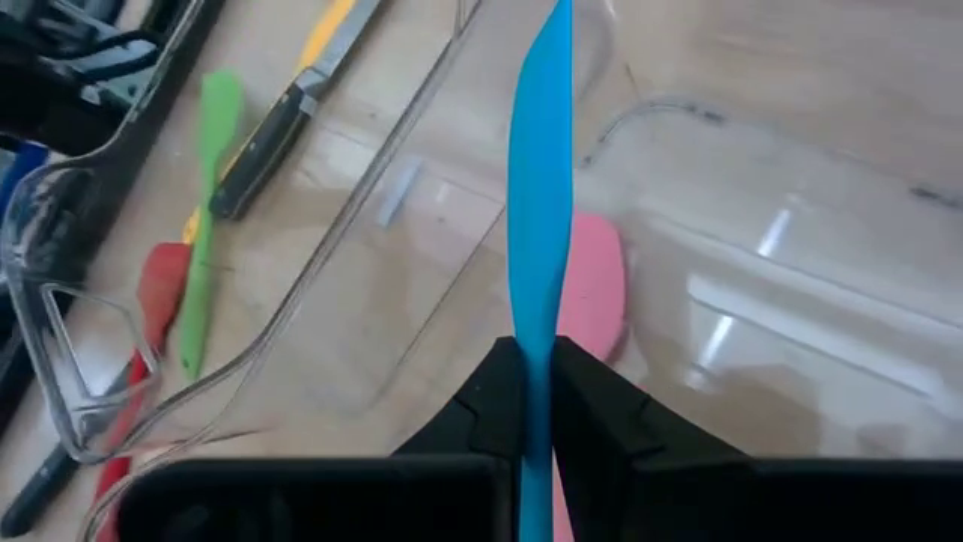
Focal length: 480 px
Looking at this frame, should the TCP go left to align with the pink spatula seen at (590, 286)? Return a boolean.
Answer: False
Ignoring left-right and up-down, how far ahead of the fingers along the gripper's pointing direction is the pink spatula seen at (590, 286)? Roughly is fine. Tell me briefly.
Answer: That'd be 67 mm.
